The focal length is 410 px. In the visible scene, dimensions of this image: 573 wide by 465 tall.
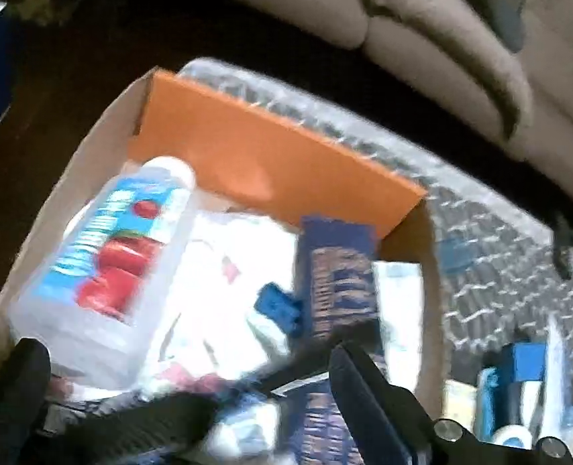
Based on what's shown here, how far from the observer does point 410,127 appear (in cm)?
105.6

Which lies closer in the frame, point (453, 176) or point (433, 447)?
point (433, 447)

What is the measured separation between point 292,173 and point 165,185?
4.62 inches

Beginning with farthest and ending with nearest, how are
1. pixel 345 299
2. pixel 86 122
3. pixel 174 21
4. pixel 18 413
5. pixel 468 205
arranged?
pixel 174 21
pixel 86 122
pixel 468 205
pixel 345 299
pixel 18 413

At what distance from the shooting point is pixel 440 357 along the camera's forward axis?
25.3 centimetres

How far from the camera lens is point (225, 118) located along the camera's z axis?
28.7 centimetres

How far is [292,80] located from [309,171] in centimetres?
75.5

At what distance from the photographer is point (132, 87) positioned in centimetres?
24.5

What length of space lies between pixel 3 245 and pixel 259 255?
22.40 inches

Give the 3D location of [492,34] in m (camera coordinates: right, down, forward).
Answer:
(0.548, -0.481, 0.870)

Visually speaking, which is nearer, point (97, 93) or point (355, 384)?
point (355, 384)

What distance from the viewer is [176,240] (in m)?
0.205

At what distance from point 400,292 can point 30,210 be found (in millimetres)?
665

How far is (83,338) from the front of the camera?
150 millimetres

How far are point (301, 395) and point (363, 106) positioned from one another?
94.4cm

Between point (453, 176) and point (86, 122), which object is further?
point (86, 122)

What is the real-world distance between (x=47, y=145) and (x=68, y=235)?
706mm

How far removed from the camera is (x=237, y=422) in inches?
7.11

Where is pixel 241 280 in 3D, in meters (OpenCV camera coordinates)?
(-0.028, 0.030, 0.258)

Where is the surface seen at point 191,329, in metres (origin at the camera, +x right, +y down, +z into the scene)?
(-0.048, 0.051, 0.208)

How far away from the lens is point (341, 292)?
0.839ft

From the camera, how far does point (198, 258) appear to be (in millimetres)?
254

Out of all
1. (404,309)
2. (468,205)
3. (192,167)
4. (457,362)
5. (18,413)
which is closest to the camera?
(18,413)
